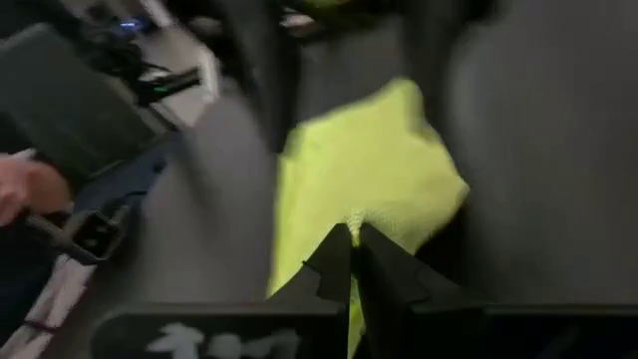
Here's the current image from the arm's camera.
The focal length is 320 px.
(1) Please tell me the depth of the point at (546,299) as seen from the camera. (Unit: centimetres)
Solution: 15.6 cm.
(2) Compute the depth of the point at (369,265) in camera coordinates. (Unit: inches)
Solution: 3.2 in.
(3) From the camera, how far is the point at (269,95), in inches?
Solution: 5.0 in.
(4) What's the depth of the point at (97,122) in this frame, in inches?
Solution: 55.1 in.
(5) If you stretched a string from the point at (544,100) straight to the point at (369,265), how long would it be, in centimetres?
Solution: 24.7 cm.
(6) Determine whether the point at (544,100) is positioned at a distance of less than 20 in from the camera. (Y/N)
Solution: Y.
